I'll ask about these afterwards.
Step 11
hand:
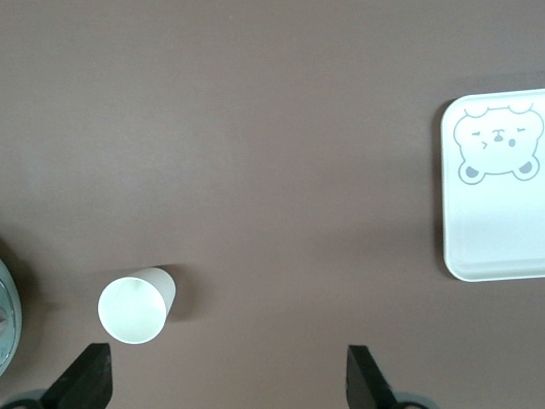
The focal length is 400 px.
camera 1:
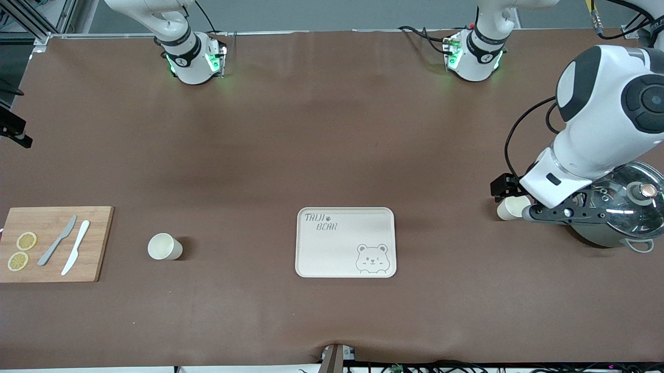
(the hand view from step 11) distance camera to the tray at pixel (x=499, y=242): 482 mm
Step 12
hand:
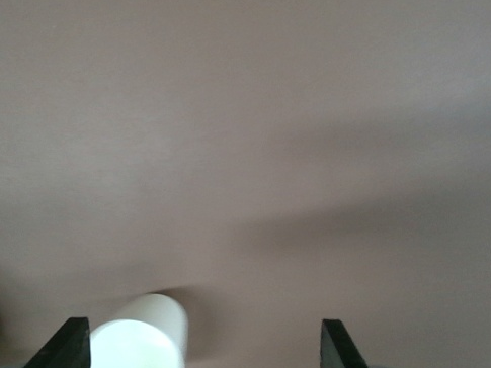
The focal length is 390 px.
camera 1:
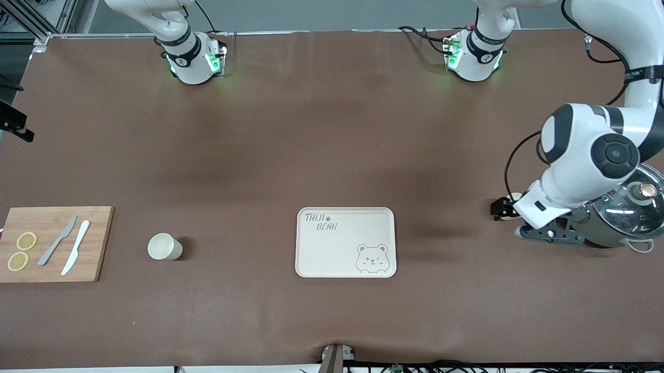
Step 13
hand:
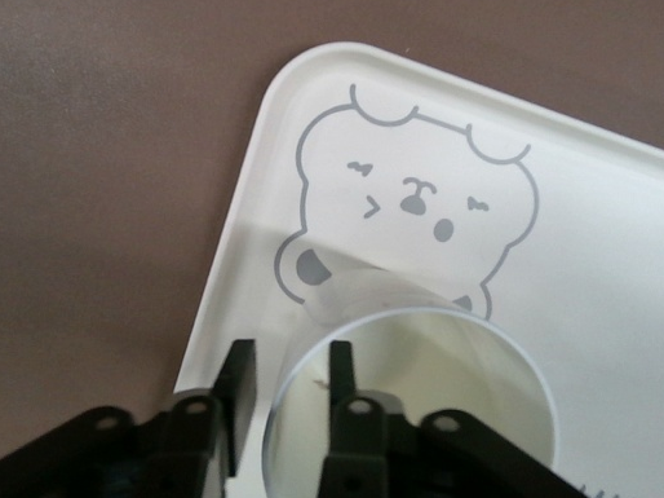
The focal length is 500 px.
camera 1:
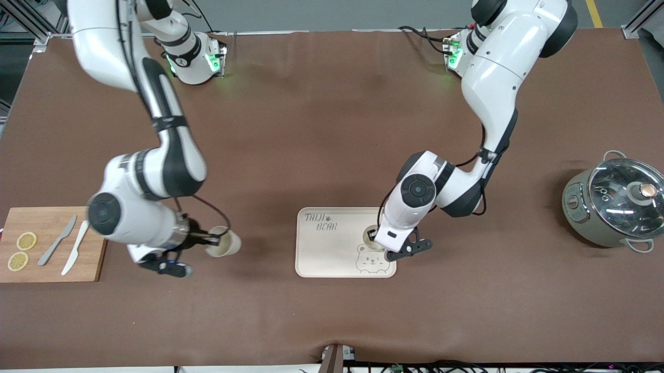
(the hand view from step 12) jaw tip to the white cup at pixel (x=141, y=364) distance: 162 mm
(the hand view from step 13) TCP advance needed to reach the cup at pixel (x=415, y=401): 32 mm
